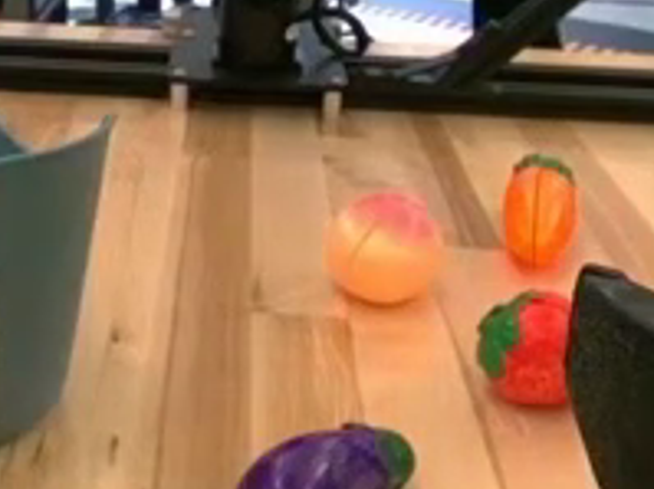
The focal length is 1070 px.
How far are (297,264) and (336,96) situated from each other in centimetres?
23.1

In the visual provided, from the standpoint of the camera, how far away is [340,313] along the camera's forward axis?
1.638ft

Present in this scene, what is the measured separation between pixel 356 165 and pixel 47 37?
310 millimetres

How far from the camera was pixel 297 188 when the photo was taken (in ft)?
2.063

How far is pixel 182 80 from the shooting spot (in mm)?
732

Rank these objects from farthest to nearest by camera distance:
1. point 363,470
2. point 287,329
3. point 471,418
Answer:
point 287,329, point 471,418, point 363,470

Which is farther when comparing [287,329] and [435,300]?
[435,300]

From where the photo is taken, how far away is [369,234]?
494 mm

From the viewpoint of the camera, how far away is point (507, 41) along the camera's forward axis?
769 millimetres

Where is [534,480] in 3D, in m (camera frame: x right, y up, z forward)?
(0.072, -0.083, 0.405)

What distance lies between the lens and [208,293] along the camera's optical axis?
1.647 ft

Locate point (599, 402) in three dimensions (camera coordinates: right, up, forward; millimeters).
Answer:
(25, -14, 105)

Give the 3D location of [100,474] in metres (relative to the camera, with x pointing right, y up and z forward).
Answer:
(-0.081, -0.081, 0.378)

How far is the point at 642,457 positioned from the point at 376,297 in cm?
40.5

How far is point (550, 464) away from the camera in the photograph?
1.359 feet

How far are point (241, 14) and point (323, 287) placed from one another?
28.4cm

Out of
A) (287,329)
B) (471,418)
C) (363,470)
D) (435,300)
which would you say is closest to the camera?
(363,470)

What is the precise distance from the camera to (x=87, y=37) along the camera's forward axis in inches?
32.87

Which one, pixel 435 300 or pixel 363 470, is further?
pixel 435 300

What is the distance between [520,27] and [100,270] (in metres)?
0.390

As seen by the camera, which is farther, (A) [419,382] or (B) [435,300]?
(B) [435,300]

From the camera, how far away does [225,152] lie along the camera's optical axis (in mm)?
668

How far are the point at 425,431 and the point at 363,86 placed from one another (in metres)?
0.387
